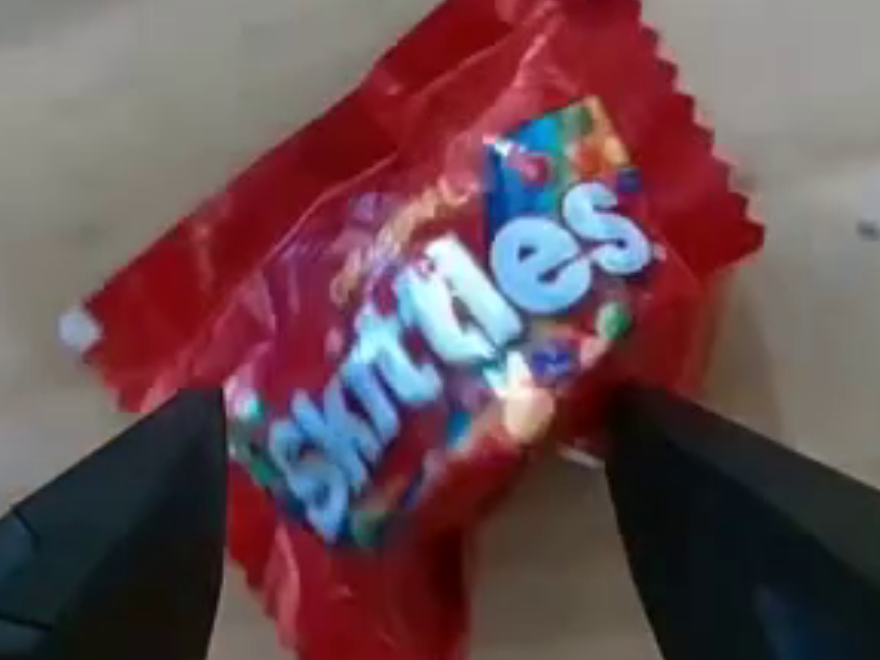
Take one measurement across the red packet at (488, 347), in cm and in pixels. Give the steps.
Actual size ~ 7.4 cm
Endpoints: (236, 562), (718, 153)
Size in the image = sqrt((718 - 236)**2 + (562 - 153)**2) = 632 px
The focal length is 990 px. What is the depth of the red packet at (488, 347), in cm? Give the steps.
Depth = focal length * actual size / size in the image = 990 * 7.4 / 632 = 11.6 cm
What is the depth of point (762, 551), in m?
0.075
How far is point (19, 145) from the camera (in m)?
0.134
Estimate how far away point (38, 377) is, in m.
0.138
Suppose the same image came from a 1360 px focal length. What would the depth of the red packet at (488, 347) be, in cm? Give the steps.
Depth = focal length * actual size / size in the image = 1360 * 7.4 / 632 = 15.9 cm
